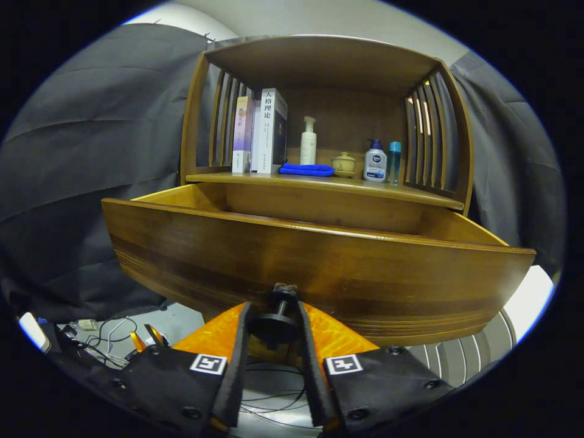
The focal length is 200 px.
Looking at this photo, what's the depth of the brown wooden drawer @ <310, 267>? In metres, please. 0.130 metres
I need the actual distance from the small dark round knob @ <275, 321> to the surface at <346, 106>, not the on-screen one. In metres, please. 0.692 metres
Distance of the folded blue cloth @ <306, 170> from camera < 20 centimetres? no
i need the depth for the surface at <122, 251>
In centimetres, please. 20.0 centimetres
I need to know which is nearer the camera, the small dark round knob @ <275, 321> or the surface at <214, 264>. the small dark round knob @ <275, 321>
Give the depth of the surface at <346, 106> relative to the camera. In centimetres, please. 54.5 centimetres
